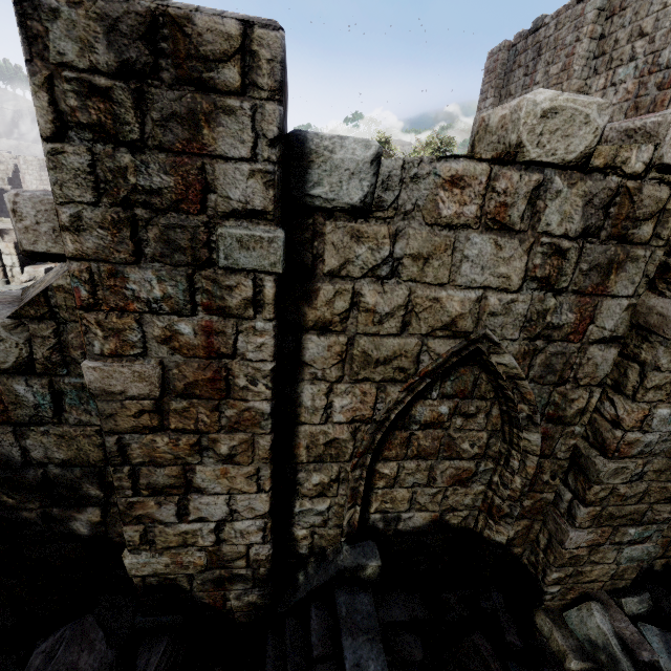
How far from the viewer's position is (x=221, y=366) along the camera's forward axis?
248cm

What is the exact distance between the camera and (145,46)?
1.74m

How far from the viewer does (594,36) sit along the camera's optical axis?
9992 mm

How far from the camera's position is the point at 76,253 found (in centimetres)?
207

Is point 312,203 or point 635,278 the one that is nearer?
point 312,203

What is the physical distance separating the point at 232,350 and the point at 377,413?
156 centimetres

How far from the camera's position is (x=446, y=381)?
3.54 metres

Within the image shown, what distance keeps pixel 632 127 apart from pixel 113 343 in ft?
14.6

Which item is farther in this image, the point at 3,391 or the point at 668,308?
the point at 668,308

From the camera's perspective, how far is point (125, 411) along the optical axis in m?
2.53

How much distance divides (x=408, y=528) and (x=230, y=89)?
15.9 ft

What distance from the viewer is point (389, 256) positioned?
267 centimetres

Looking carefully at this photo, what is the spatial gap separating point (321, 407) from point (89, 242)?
84.7 inches

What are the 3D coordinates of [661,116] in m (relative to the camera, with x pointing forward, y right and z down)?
(2.61, 2.53, -1.70)

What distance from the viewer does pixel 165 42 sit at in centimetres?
174

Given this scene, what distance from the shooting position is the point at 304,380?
301 centimetres

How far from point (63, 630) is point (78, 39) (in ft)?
16.4

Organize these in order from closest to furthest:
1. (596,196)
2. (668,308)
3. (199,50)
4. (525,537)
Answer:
(199,50) < (596,196) < (668,308) < (525,537)

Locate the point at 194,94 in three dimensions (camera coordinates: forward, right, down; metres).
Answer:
(1.84, -0.77, -1.32)

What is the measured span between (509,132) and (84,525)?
5.19 meters

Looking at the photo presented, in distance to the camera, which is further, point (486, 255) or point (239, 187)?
point (486, 255)

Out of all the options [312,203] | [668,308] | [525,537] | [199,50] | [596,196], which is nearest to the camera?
[199,50]

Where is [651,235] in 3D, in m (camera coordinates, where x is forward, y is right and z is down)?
(2.88, 2.72, -0.86)
